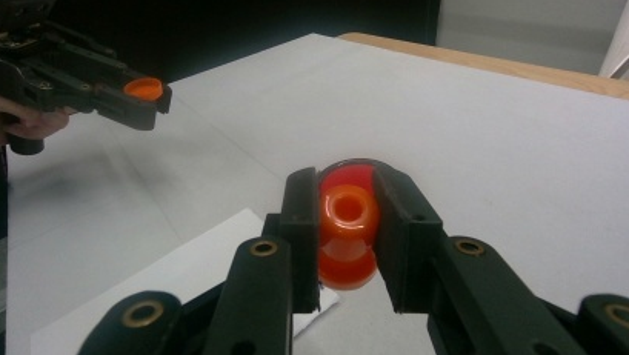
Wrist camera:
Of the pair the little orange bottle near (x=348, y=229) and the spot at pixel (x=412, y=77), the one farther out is the spot at pixel (x=412, y=77).
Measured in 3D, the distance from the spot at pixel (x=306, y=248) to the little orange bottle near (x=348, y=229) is 1.6 centimeters.
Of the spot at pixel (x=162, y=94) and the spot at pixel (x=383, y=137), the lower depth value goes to the spot at pixel (x=162, y=94).
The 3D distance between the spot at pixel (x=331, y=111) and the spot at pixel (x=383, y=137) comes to 7.9 centimeters.
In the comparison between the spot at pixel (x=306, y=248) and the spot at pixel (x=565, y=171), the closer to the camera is the spot at pixel (x=306, y=248).
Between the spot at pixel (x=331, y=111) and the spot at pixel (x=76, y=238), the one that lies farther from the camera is the spot at pixel (x=331, y=111).
